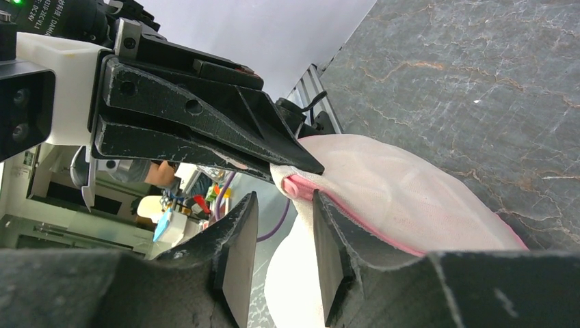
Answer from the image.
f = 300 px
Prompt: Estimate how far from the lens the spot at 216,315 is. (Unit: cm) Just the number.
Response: 6.4

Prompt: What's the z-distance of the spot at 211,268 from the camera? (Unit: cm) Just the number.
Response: 6.2

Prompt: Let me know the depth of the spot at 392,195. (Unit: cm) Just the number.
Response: 15.4

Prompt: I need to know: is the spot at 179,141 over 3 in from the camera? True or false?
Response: True

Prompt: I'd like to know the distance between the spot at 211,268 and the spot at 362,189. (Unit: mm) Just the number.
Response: 110

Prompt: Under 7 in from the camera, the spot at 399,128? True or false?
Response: False

